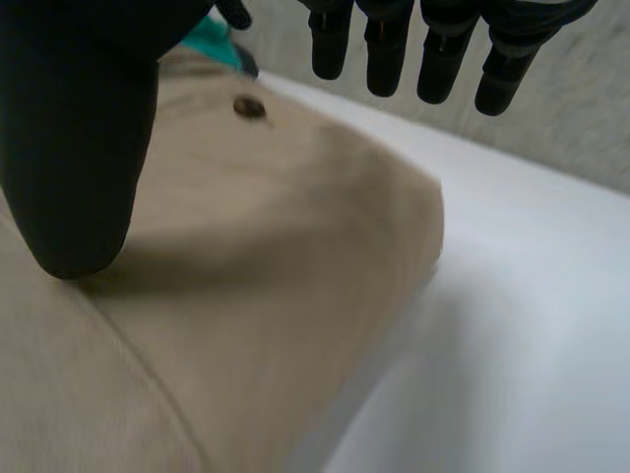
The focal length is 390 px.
1. which one closer to camera, the surface at (331,90) or the surface at (577,123)?
The surface at (577,123)
2. which one closer to camera, the surface at (299,88) or the surface at (614,80)?
The surface at (614,80)
3. which one closer to camera, the surface at (619,100) or the surface at (273,18)?
The surface at (619,100)
4. Could you estimate how far the surface at (607,139) is from the camera? (Unit: centimeters)
46.5 centimetres
